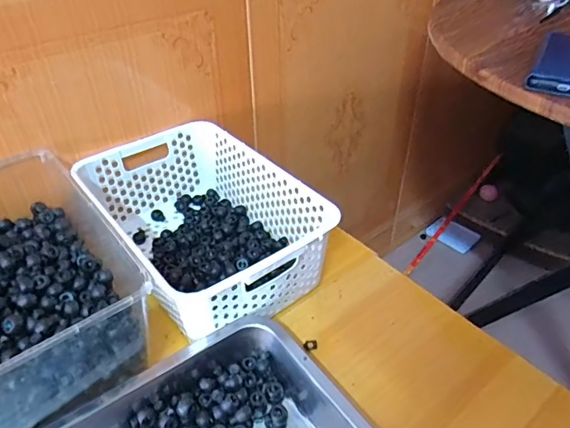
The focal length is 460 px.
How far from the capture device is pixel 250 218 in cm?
65.0

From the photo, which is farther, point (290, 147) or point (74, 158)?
point (290, 147)

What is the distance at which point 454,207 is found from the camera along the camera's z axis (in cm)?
134.1

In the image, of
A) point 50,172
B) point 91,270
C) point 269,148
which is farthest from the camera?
point 269,148

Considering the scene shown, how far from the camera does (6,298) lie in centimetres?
44.0

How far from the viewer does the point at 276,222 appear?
1.997ft

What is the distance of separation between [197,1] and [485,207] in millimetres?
1037

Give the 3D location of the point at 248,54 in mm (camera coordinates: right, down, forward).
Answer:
(-53, -236, 685)

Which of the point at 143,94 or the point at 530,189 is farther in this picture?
the point at 530,189

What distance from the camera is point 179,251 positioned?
599mm

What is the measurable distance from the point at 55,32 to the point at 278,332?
40.7 cm

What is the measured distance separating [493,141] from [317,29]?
0.684 m

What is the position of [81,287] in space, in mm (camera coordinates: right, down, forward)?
(-210, 75, 481)

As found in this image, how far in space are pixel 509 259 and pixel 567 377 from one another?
38.8 cm

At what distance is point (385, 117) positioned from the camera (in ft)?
3.177

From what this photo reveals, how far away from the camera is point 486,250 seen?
4.362 feet

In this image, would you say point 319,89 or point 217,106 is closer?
point 217,106

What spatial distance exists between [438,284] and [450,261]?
0.077 metres

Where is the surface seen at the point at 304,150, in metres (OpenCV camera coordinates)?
(0.037, -0.118, 0.857)

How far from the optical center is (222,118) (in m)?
0.711

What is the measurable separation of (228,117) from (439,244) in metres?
0.846

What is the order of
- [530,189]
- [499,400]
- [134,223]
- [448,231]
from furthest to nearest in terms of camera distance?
1. [448,231]
2. [530,189]
3. [134,223]
4. [499,400]

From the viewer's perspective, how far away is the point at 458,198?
1331mm
